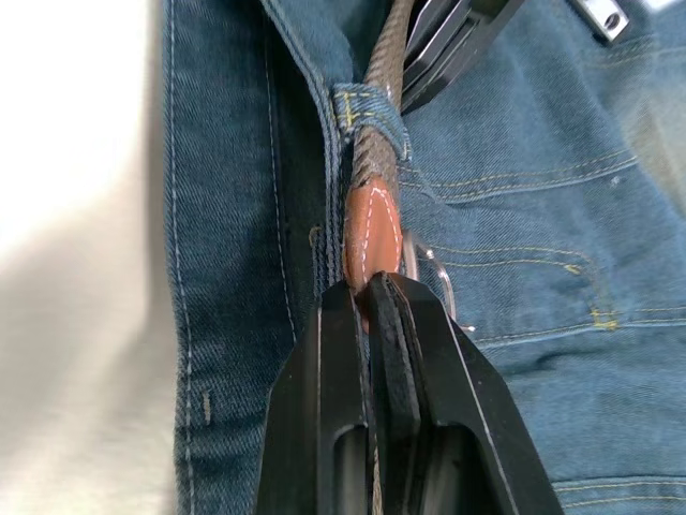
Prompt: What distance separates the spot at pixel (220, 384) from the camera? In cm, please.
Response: around 12.3 cm

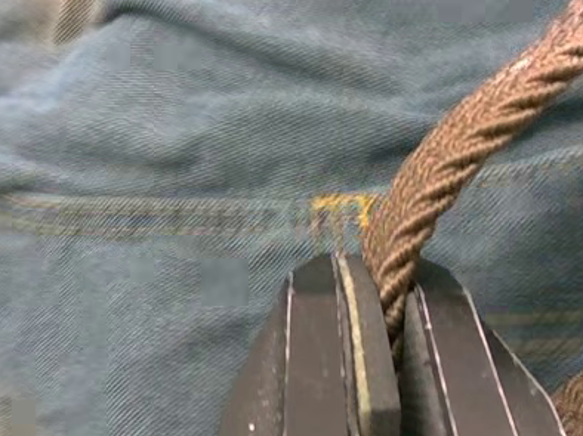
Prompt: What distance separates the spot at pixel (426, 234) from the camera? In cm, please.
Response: around 7.6 cm

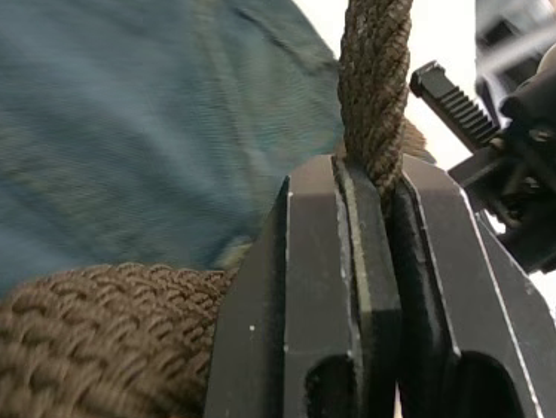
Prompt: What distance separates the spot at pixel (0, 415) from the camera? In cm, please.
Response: around 8.7 cm

